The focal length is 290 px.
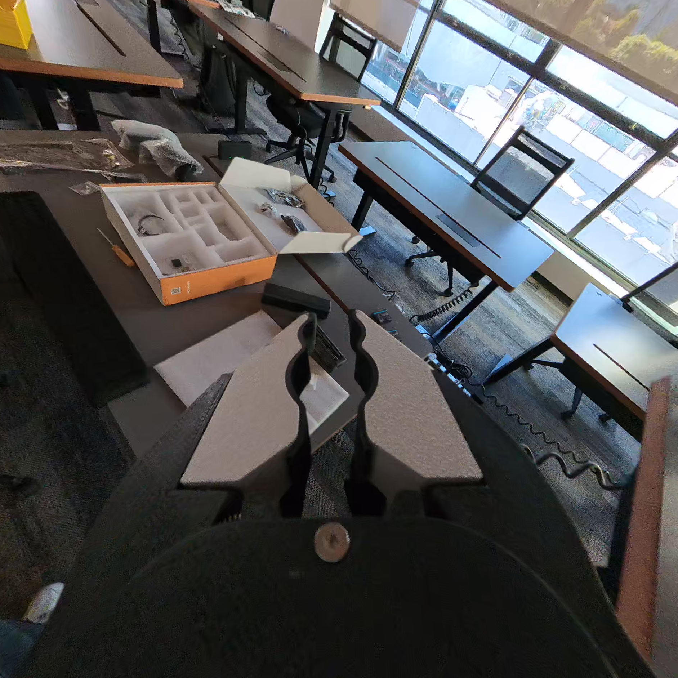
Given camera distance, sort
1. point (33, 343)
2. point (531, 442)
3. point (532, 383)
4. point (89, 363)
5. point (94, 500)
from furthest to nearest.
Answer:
point (532, 383) > point (531, 442) > point (33, 343) > point (94, 500) > point (89, 363)

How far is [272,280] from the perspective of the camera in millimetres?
821

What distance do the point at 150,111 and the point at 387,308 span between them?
293.4 centimetres

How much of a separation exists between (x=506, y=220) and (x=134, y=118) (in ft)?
9.41

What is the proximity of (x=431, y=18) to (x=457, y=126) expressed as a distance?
39.22 inches

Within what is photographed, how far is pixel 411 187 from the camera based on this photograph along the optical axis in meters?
1.60

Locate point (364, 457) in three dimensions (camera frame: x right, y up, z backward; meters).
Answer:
(0.007, -0.031, -0.075)

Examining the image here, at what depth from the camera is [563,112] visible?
257.3cm

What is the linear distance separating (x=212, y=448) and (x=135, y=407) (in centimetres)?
58.0

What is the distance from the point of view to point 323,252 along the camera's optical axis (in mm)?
901

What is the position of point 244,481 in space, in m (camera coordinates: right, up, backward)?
(-0.021, -0.031, -0.063)

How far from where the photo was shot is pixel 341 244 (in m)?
0.92

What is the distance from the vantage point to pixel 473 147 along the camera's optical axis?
10.327 feet

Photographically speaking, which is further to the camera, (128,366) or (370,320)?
(128,366)

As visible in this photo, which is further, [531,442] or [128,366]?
[531,442]

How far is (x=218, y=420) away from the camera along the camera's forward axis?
78 mm

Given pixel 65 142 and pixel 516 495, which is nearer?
pixel 516 495

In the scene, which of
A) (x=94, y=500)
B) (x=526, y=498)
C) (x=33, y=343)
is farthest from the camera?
(x=33, y=343)

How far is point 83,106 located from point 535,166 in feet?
8.25

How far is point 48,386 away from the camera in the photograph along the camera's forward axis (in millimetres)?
1093

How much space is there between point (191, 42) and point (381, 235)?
2830 millimetres

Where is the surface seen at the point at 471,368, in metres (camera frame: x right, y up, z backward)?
(0.866, -0.196, -1.910)

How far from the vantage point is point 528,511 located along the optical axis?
0.06m
